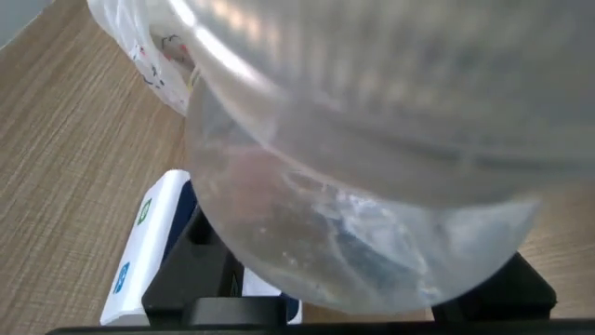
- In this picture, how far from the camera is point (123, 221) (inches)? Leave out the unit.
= 8.9
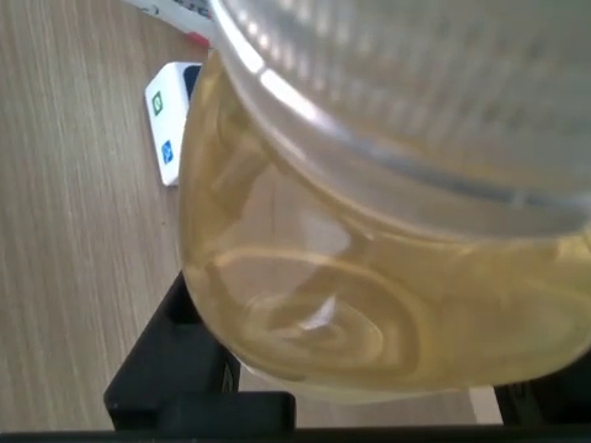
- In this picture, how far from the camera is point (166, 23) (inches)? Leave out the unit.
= 16.3
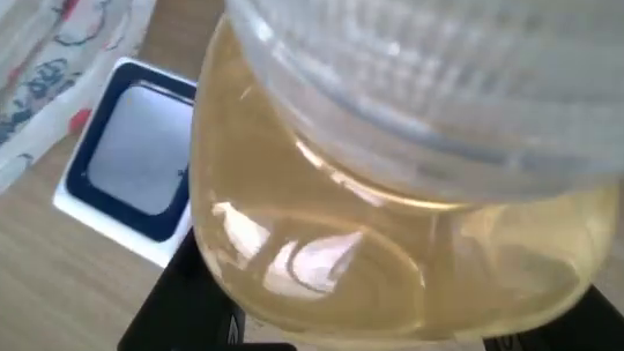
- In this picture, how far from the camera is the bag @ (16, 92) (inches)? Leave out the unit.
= 13.0
